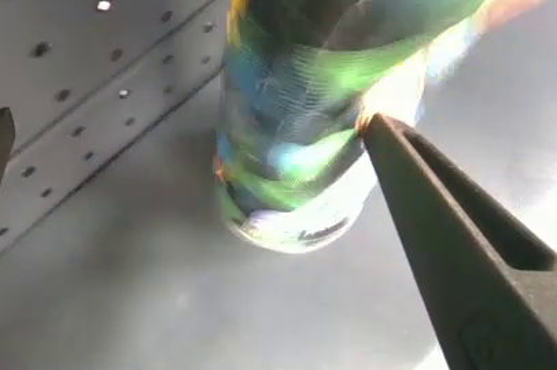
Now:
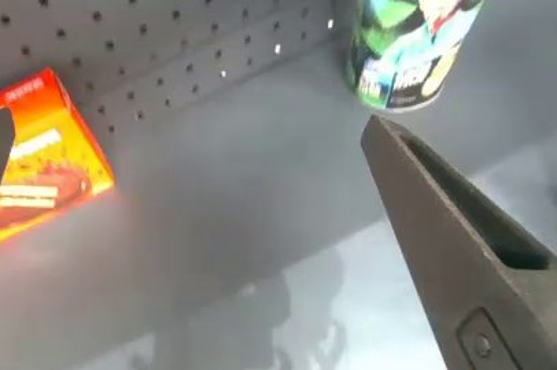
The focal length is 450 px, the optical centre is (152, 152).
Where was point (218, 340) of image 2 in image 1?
out of view
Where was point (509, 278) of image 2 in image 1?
on the gripper
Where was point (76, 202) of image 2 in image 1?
out of view
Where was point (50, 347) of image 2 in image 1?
out of view
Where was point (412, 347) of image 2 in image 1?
out of view
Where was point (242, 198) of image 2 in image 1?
out of view
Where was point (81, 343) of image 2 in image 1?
out of view
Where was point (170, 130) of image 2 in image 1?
out of view
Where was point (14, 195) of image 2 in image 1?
out of view
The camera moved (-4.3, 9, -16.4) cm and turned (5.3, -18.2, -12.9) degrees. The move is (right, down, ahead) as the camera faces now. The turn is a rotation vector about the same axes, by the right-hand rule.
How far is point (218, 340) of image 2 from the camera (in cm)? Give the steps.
Same point in image 1: out of view, so can't triangulate
Depth by eye: about 27.3 cm
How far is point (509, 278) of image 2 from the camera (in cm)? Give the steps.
Same point in image 1: it moves with the camera, so can't triangulate
Depth by eye: about 7.2 cm
